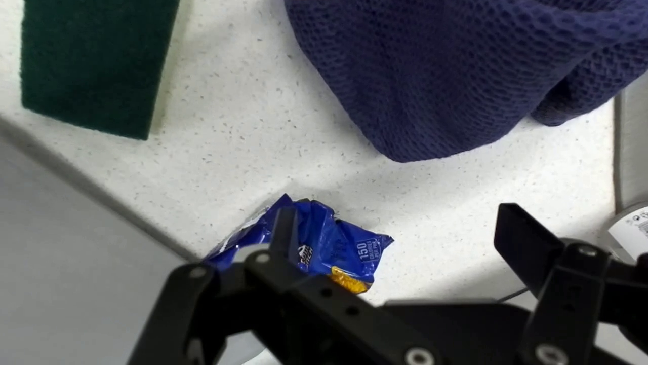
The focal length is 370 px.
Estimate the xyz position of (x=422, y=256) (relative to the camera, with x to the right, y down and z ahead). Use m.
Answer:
(0.099, 0.081, 0.384)

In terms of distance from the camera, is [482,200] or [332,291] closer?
[332,291]

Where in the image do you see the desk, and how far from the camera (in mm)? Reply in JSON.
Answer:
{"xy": [243, 116], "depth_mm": 264}

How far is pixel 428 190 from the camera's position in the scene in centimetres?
33.4

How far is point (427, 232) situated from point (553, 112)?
0.550 ft

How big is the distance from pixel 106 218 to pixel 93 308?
0.369ft

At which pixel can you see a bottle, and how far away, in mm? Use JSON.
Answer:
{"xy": [634, 234], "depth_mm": 373}

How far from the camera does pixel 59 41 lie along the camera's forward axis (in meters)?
0.201

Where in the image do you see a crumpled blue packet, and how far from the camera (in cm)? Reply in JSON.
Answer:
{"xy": [329, 248], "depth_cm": 28.9}

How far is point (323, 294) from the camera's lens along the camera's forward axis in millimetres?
90

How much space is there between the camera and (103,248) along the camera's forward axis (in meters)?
0.305

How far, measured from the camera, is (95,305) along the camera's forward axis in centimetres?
34.1

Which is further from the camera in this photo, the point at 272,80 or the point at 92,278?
the point at 92,278

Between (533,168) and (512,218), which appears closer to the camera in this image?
(512,218)

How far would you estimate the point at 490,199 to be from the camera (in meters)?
0.354

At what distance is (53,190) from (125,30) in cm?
14.1

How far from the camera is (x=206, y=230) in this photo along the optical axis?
31.7cm

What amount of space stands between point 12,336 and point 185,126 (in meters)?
0.280

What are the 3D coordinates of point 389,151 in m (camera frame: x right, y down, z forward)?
(0.041, -0.017, 0.244)

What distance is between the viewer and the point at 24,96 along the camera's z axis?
216 millimetres
